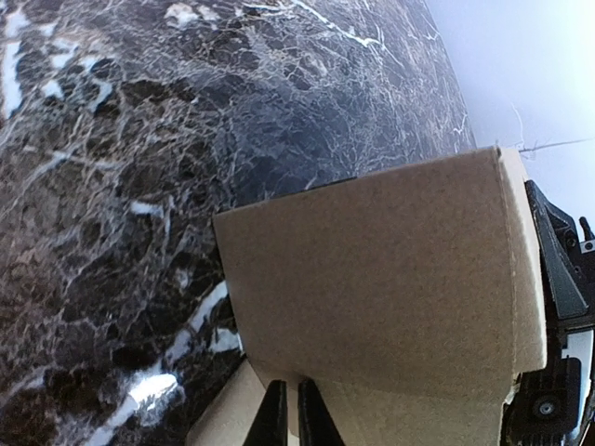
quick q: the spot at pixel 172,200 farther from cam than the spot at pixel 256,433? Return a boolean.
true
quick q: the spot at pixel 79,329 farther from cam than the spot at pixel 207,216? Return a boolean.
false
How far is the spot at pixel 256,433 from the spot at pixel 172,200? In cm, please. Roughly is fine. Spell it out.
seven centimetres
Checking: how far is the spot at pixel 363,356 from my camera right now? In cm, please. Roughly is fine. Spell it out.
eight centimetres
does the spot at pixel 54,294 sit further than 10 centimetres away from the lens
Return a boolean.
false
